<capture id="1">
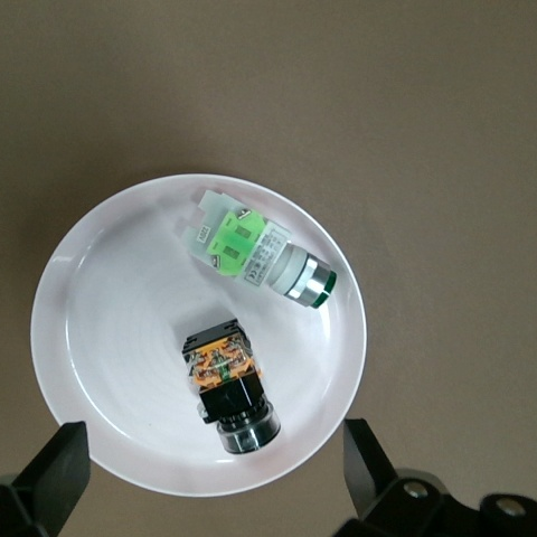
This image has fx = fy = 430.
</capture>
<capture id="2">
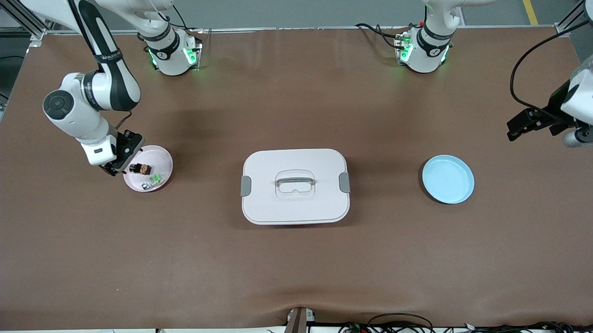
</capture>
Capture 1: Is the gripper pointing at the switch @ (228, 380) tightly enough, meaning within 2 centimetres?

Yep

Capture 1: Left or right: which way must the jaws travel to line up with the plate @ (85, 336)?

left

